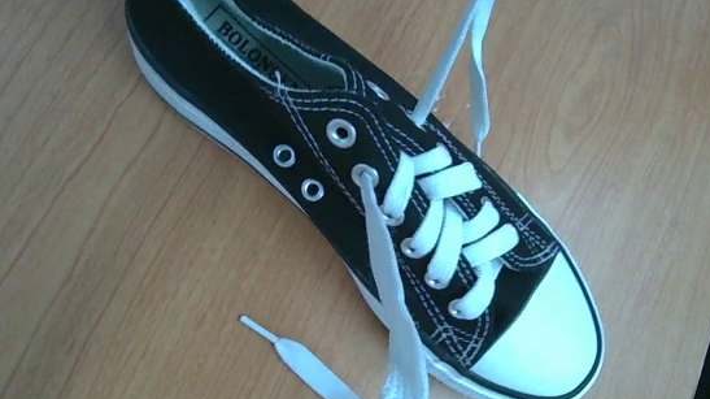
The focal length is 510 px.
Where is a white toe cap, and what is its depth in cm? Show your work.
Location: (547, 359)
Opposite edges: (518, 392), (590, 297)
Size in pixels = √((590 − 518)² + (392 − 297)²) = 119 px
Real size ≈ 5.4 cm
Depth = focal length × real size / size in pixels = 510 × 5.4 / 119 = 23.1 cm
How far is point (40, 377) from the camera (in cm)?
19.7
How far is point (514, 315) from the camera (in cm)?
20.7
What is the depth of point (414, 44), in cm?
25.6
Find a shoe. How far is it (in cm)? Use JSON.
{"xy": [480, 295], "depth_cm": 19.8}
